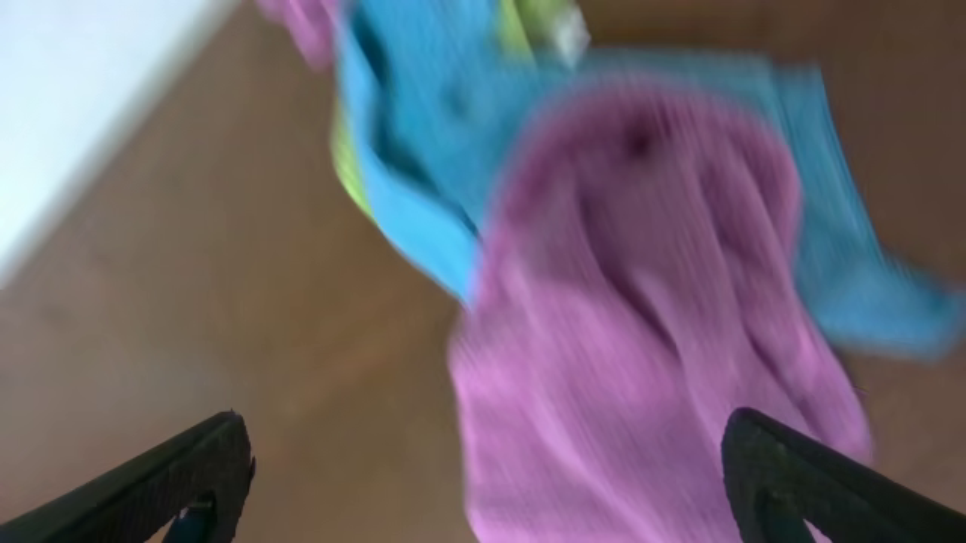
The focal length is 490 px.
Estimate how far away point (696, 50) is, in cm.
22.6
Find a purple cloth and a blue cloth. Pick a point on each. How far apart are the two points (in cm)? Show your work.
Purple cloth: pixel (639, 331), depth ≈ 17.1 cm
Blue cloth: pixel (441, 97), depth ≈ 22.9 cm
Gap across the image ≈ 12.6 cm
Depth gap = 22.9 - 17.1 = 5.8 cm
Straight-line distance = √(gap across the image² + depth gap²) = √(12.6² + 5.8²) = 13.9 cm
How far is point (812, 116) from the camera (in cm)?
19.3
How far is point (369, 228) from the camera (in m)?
0.30
